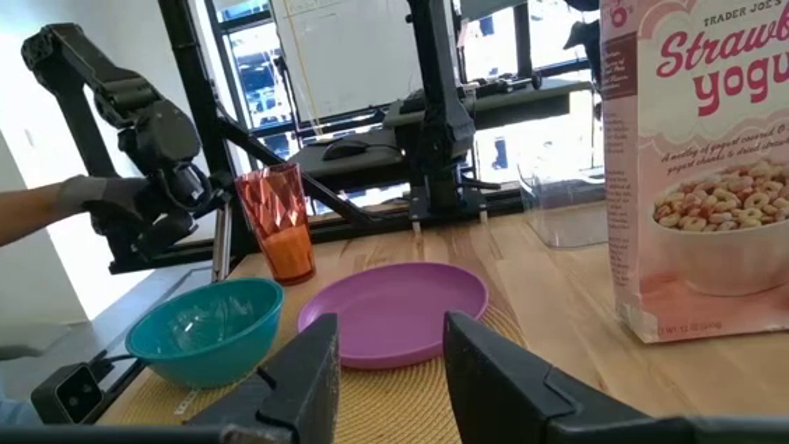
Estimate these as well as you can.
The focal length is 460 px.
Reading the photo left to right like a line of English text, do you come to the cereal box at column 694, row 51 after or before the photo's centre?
after
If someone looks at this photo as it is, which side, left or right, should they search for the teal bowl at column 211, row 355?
left
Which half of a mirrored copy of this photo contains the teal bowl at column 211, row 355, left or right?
right
